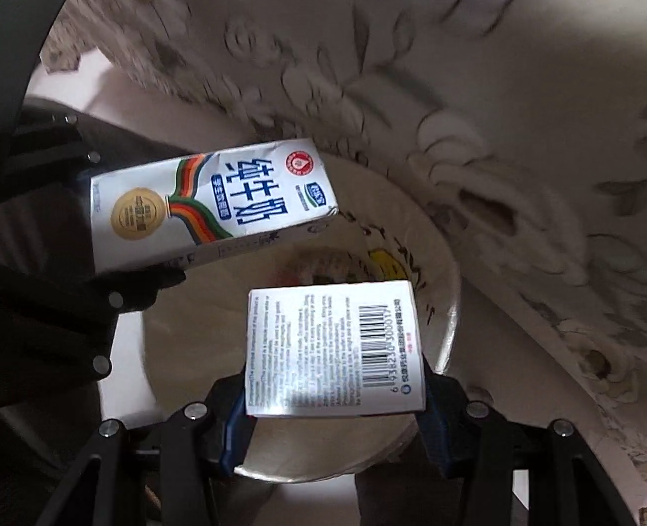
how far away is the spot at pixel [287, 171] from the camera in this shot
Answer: Close to 150 mm.
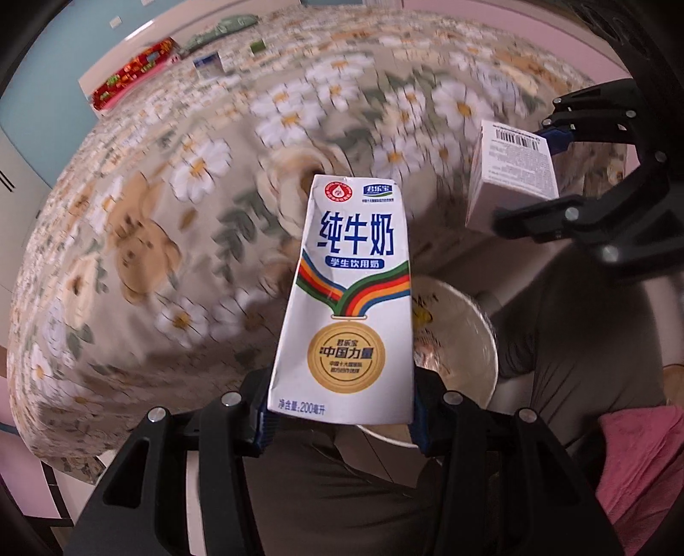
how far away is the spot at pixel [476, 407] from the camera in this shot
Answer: Close to 69 mm.
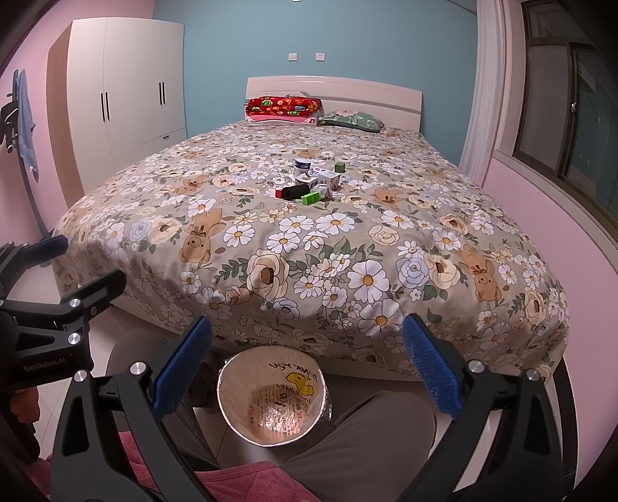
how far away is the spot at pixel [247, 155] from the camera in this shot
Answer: Close to 951 mm.
